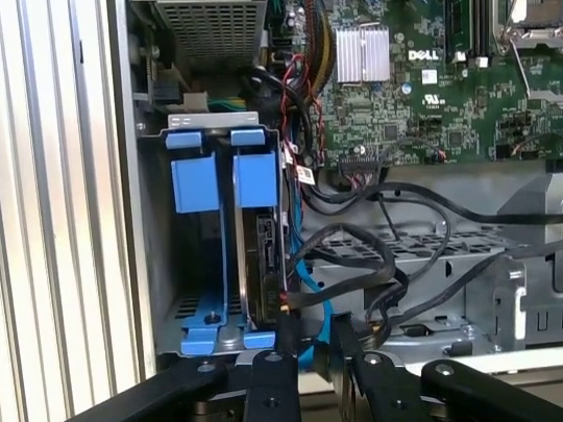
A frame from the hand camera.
Query: Length of the straight line joining the spot at (411,304) and the spot at (235,350)?
[1] 10.2 inches [2] 2.6 inches [3] 5.2 inches
Result: [3] 5.2 inches
Query: Which is further off, the spot at (343,351) or the spot at (4,173)?
[1] the spot at (4,173) [2] the spot at (343,351)
Result: [1] the spot at (4,173)
Query: depth of the spot at (224,318)
[1] 6.2 inches [2] 9.5 inches
Result: [2] 9.5 inches
Query: What's the as-the-crow-flies distance from the spot at (153,93) to the spot at (37,192)?
[1] 7.3 inches [2] 3.4 inches
Result: [1] 7.3 inches
